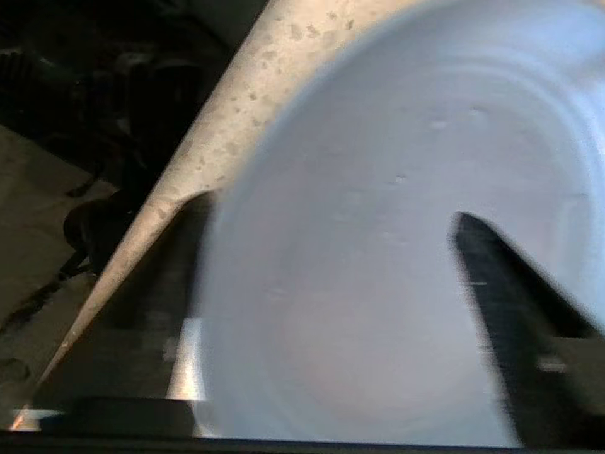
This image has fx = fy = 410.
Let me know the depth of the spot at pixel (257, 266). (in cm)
Around 12.6cm

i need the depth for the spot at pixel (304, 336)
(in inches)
Around 5.6in

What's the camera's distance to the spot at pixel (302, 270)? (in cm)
Around 13.5cm

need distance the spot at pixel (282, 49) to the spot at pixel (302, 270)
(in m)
Around 0.067m

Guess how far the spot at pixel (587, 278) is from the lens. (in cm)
Around 19.7cm

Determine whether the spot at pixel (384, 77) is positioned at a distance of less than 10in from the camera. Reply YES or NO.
YES

